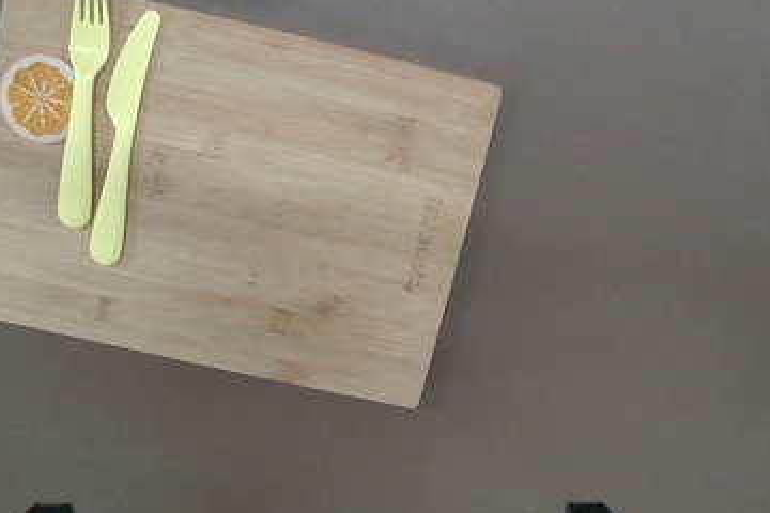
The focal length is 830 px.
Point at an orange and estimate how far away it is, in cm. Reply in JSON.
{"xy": [37, 82], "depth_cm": 53.9}
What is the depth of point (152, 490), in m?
0.62
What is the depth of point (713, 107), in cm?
57.2
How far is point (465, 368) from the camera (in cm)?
60.6
